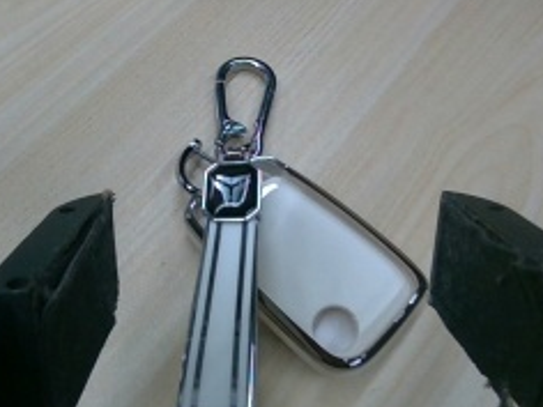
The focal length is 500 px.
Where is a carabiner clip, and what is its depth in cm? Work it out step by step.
Location: (238, 65)
Opposite edges: (217, 109), (268, 109)
Apparent span = 268 − 217 = 51 px
Real span ≈ 1.8 cm
Depth = focal length × real span ÷ apparent span = 500 × 1.8 ÷ 51 = 17.6 cm
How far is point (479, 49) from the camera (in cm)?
19.6
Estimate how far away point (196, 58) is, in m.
0.187
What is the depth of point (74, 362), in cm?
7.6
